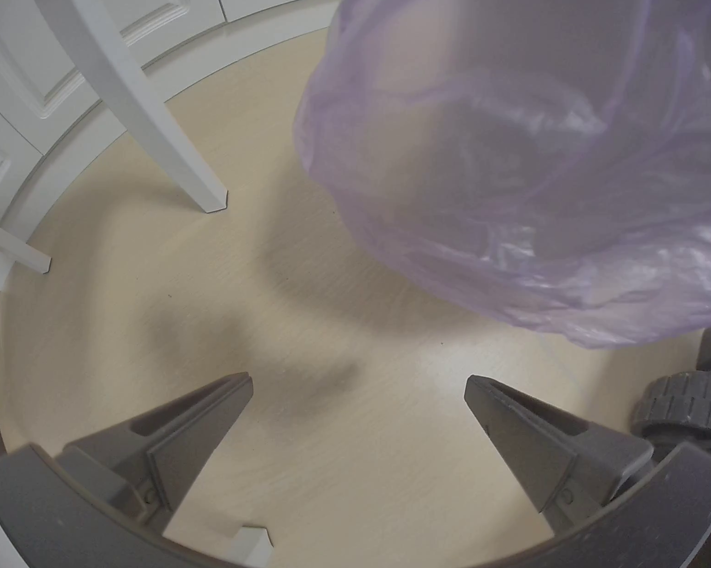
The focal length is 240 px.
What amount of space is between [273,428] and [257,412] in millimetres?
18

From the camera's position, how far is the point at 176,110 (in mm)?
282

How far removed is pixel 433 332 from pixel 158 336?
0.844 feet

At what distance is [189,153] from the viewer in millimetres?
154

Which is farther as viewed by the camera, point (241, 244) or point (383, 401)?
point (241, 244)

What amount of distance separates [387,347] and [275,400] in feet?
0.33

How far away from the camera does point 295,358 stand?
189 mm

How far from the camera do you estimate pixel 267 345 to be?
0.19 meters

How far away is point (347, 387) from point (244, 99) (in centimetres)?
40.3

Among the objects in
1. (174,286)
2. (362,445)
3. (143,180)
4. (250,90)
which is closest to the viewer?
(362,445)

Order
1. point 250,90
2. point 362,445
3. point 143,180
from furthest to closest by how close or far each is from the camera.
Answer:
point 250,90
point 143,180
point 362,445

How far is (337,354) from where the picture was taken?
19.0 centimetres

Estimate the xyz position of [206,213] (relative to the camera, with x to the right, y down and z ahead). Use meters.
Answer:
(-0.161, -0.073, 0.224)

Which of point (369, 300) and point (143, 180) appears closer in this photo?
point (369, 300)

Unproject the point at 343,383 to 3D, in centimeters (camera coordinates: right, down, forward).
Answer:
(-1.0, 8.0, 18.4)

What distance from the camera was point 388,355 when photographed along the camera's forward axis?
0.623 feet

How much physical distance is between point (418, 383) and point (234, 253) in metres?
0.20

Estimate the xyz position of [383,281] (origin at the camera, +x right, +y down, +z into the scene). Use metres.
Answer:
(0.024, -0.002, 0.206)

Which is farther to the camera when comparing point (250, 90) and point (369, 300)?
point (250, 90)

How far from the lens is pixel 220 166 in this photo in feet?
0.79

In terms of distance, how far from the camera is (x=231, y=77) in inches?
11.76

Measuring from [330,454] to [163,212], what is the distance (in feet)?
1.01

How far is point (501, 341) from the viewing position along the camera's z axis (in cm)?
19.1
